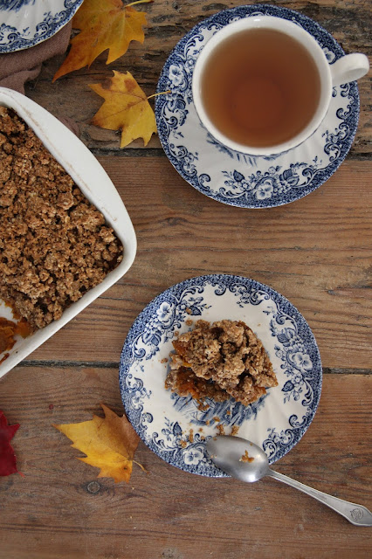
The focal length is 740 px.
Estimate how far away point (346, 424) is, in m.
0.54
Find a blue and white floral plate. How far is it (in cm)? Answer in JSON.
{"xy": [236, 165], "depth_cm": 51.2}
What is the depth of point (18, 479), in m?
0.55
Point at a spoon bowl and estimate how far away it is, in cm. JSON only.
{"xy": [238, 458], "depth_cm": 51.0}
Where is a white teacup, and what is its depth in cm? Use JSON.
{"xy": [320, 59], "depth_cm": 47.3}
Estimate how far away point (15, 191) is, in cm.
48.9
